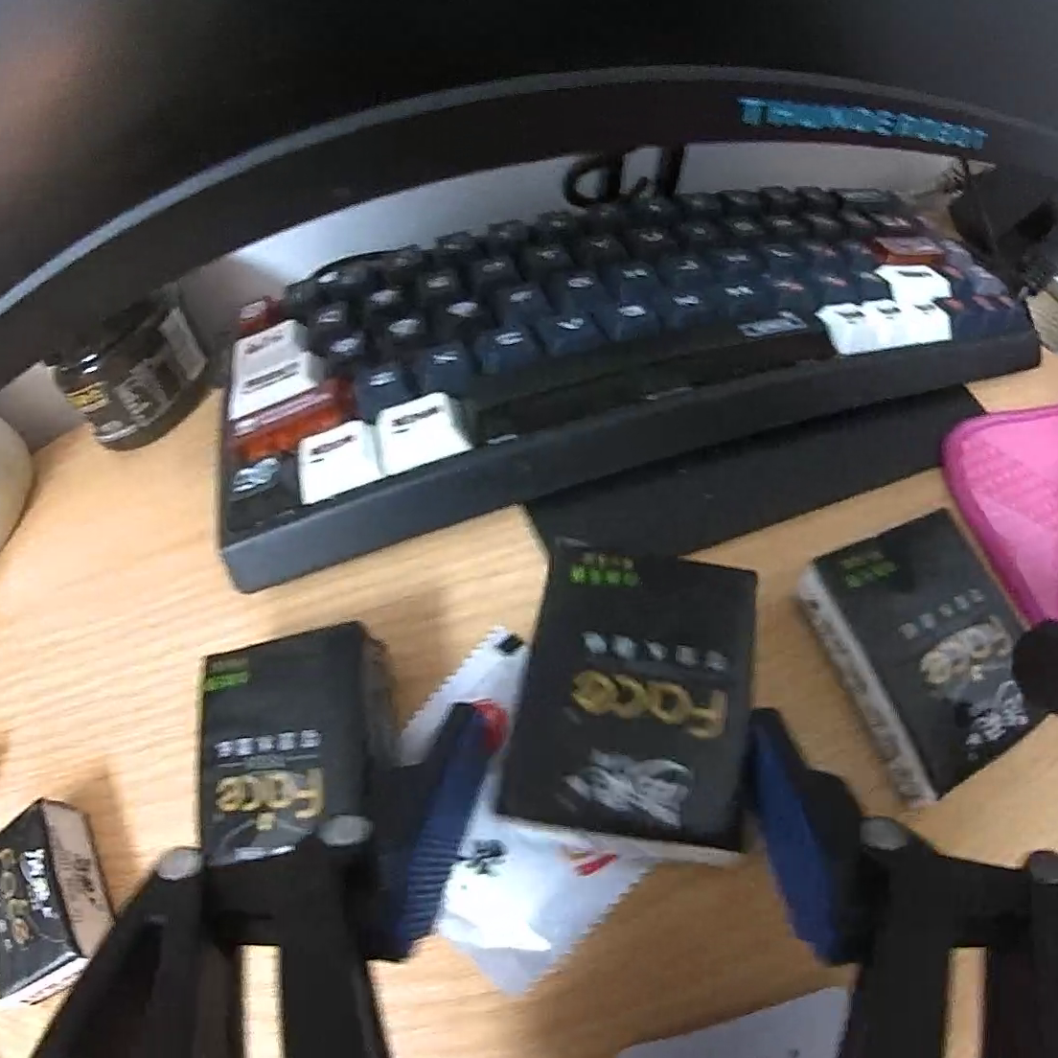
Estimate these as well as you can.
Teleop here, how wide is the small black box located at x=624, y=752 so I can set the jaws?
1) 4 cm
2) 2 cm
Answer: 1)
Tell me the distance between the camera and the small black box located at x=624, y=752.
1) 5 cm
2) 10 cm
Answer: 2)
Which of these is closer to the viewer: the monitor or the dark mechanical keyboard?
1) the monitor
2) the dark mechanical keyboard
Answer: 1)
